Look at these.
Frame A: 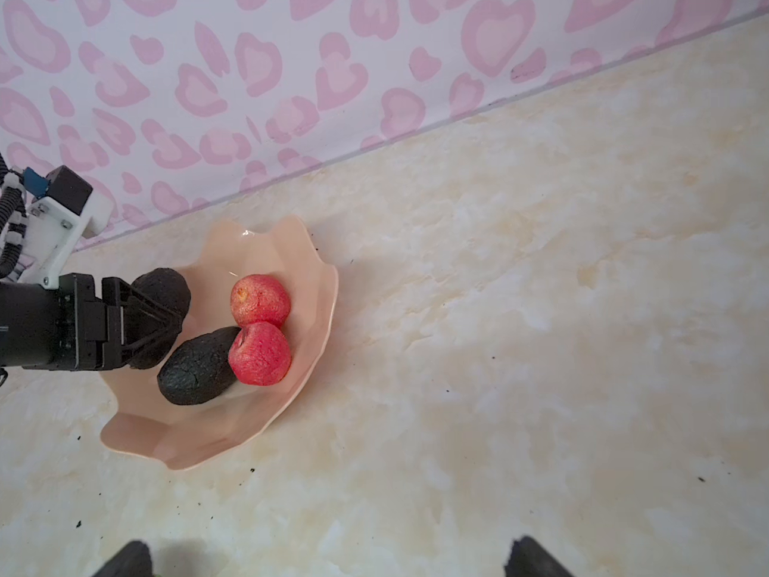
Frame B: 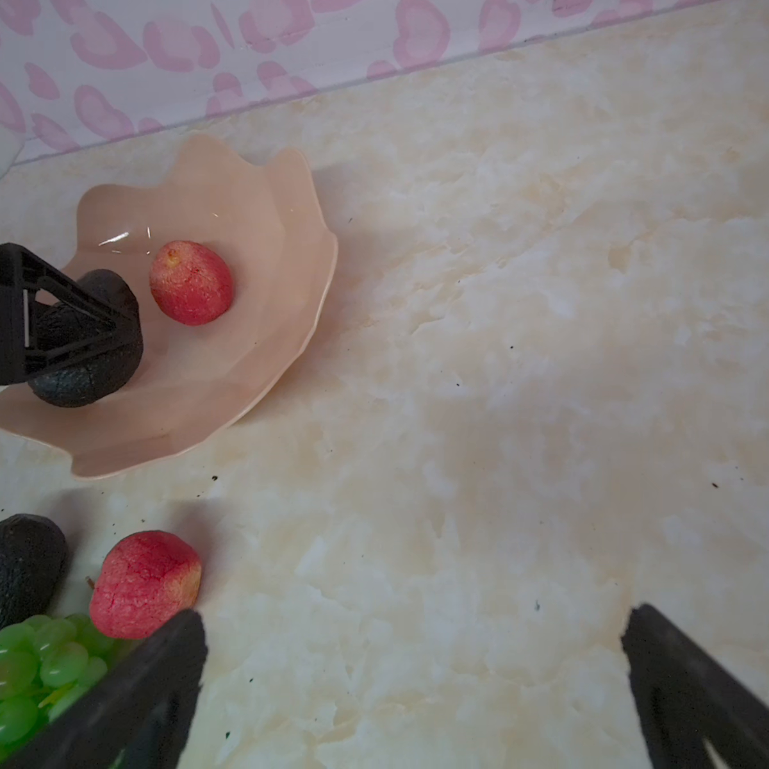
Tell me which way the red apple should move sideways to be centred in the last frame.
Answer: right
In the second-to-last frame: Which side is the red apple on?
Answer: left
